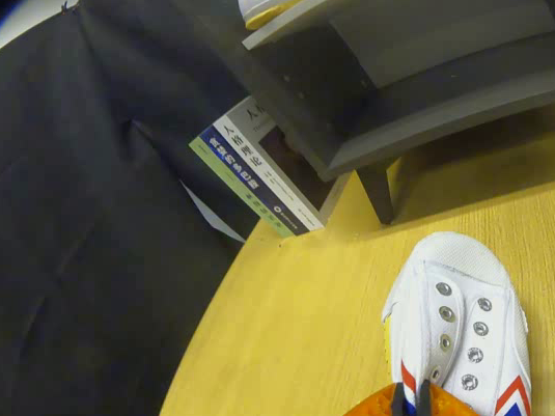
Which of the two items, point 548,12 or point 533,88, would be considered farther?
point 548,12

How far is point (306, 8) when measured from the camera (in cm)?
28.0

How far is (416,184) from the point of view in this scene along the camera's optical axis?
0.435 m

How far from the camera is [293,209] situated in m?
0.533

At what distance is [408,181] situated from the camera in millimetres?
458

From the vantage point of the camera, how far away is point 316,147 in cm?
37.7

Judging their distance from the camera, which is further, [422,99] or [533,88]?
[422,99]

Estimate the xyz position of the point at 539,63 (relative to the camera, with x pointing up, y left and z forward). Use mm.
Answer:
(199, -255, 259)

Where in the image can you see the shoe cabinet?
(410, 74)

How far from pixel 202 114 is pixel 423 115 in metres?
0.620

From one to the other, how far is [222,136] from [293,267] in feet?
0.786

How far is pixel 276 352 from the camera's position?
0.369m

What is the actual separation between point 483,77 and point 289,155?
1.006 feet

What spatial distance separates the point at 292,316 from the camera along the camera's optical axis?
39.9cm

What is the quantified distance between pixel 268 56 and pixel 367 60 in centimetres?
26.3

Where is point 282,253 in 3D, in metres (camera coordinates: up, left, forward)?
(-0.083, -0.007, 0.547)

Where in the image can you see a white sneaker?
(462,323)

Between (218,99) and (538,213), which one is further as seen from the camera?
(218,99)

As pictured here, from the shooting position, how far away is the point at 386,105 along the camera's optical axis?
43.4 centimetres
